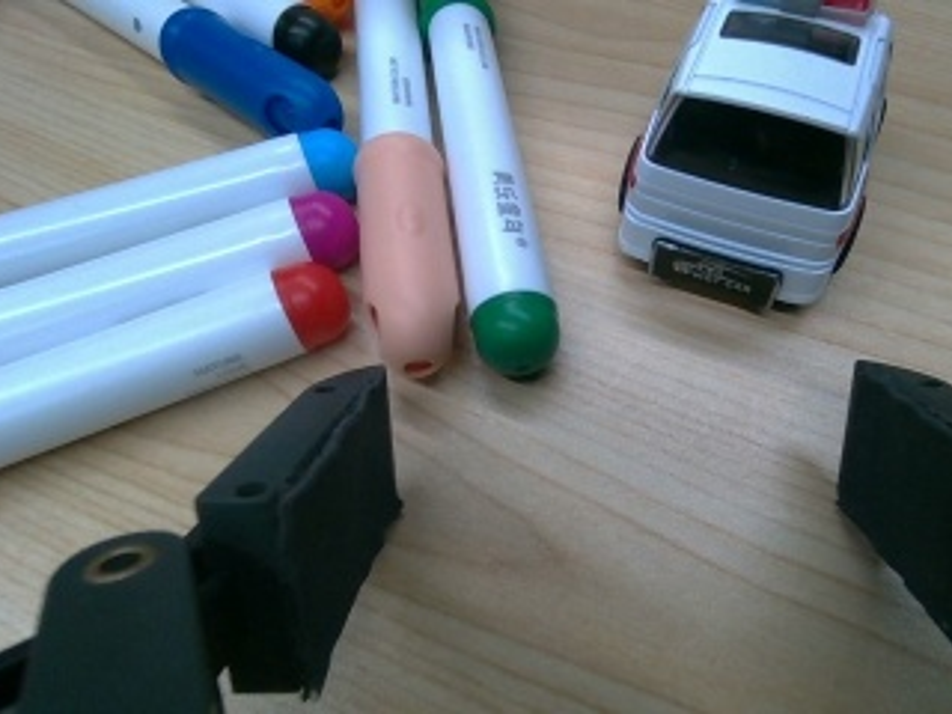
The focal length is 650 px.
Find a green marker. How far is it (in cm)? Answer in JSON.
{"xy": [513, 304], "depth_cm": 10.4}
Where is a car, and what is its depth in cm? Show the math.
Pixel: (745, 185)
Opposite edges: (651, 123), (867, 167)
Size in pixels = sqrt((867 - 651)^2 + (167 - 123)^2) = 220 px
Physical size: about 3.6 cm
Depth = focal length * physical size / size in pixels = 650 * 3.6 / 220 = 10.6 cm
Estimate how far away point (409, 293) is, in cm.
10.5
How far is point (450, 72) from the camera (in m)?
0.133
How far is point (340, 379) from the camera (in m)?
0.085
